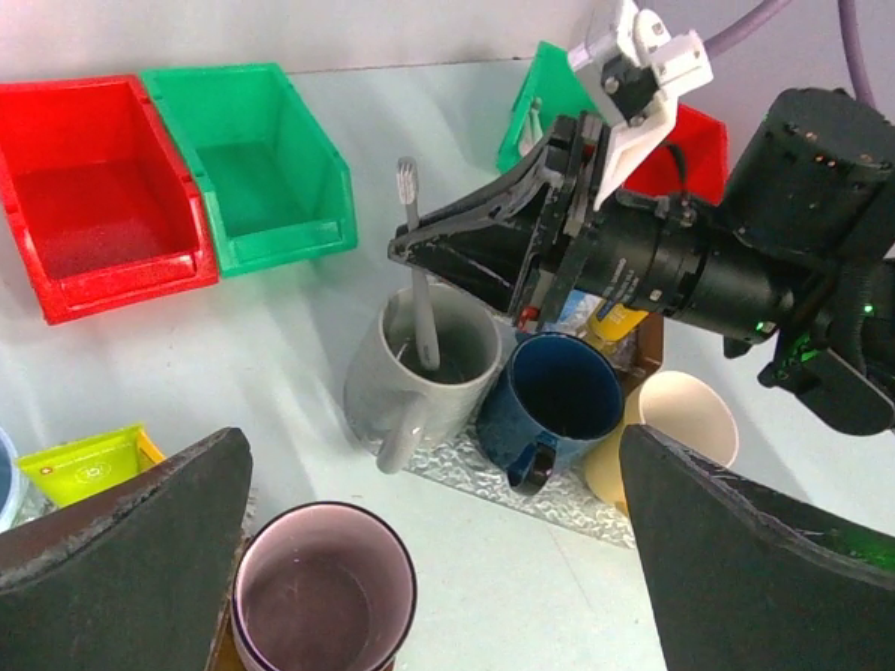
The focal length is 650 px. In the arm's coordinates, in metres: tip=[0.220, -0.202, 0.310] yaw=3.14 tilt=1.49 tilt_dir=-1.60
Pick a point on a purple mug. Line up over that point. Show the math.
Purple mug: pixel (325, 598)
Where the gripper would land: (298, 661)
Error right in the picture ≈ 0.012 m
Error up in the picture ≈ 0.037 m
Picture right, in the arm's axes = (cos(yaw), sin(yaw)) = (cos(3.14), sin(3.14)) = (-1.000, 0.002)
Picture up, in the arm's axes = (-sin(yaw), cos(yaw)) = (-0.002, -1.000)
Move = error right * picture right + error up * picture up = 0.012 * (-1.000, 0.002) + 0.037 * (-0.002, -1.000) = (-0.012, -0.037) m
Goal = tip + move = (0.220, -0.202) + (-0.012, -0.037) = (0.208, -0.239) m
Distance to move = sqrt((-0.012)^2 + (-0.037)^2) = 0.039 m
Already lined up (within 0.02 m)? 0.039 >= 0.02, so no
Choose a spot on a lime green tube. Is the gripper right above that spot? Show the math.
Lime green tube: pixel (84, 461)
Where the gripper would land: (298, 661)
Error right in the picture ≈ -0.106 m
Error up in the picture ≈ 0.048 m
Picture right, in the arm's axes = (cos(yaw), sin(yaw)) = (cos(3.14), sin(3.14)) = (-1.000, 0.002)
Picture up, in the arm's axes = (-sin(yaw), cos(yaw)) = (-0.002, -1.000)
Move = error right * picture right + error up * picture up = -0.106 * (-1.000, 0.002) + 0.048 * (-0.002, -1.000) = (0.106, -0.048) m
Goal = tip + move = (0.220, -0.202) + (0.106, -0.048) = (0.326, -0.250) m
Distance to move = sqrt(0.106^2 + (-0.048)^2) = 0.116 m
Lined up (within 0.02 m)? 0.116 >= 0.02, so no
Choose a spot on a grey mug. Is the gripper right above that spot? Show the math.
Grey mug: pixel (413, 385)
Where the gripper would land: (298, 661)
Error right in the picture ≈ 0.051 m
Error up in the picture ≈ 0.162 m
Picture right, in the arm's axes = (cos(yaw), sin(yaw)) = (cos(3.14), sin(3.14)) = (-1.000, 0.002)
Picture up, in the arm's axes = (-sin(yaw), cos(yaw)) = (-0.002, -1.000)
Move = error right * picture right + error up * picture up = 0.051 * (-1.000, 0.002) + 0.162 * (-0.002, -1.000) = (-0.051, -0.162) m
Goal = tip + move = (0.220, -0.202) + (-0.051, -0.162) = (0.169, -0.364) m
Distance to move = sqrt((-0.051)^2 + (-0.162)^2) = 0.170 m
Lined up (within 0.02 m)? 0.170 >= 0.02, so no
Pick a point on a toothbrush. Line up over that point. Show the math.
Toothbrush: pixel (425, 333)
Where the gripper would land: (298, 661)
Error right in the picture ≈ 0.060 m
Error up in the picture ≈ 0.210 m
Picture right, in the arm's axes = (cos(yaw), sin(yaw)) = (cos(3.14), sin(3.14)) = (-1.000, 0.002)
Picture up, in the arm's axes = (-sin(yaw), cos(yaw)) = (-0.002, -1.000)
Move = error right * picture right + error up * picture up = 0.060 * (-1.000, 0.002) + 0.210 * (-0.002, -1.000) = (-0.060, -0.210) m
Goal = tip + move = (0.220, -0.202) + (-0.060, -0.210) = (0.160, -0.412) m
Distance to move = sqrt((-0.060)^2 + (-0.210)^2) = 0.218 m
Already lined up (within 0.02 m)? 0.218 >= 0.02, so no
